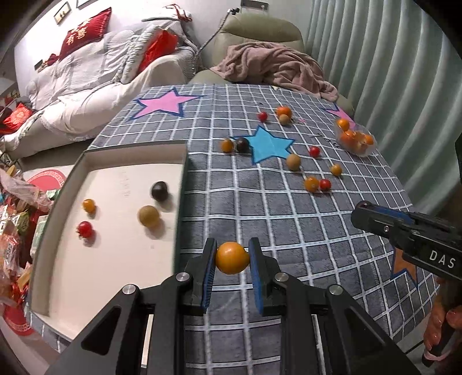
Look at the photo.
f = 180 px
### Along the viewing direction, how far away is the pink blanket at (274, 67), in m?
0.788

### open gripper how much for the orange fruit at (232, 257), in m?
0.022

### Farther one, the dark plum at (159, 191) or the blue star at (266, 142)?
blue star

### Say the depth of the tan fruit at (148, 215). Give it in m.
0.185

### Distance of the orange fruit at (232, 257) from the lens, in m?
0.105

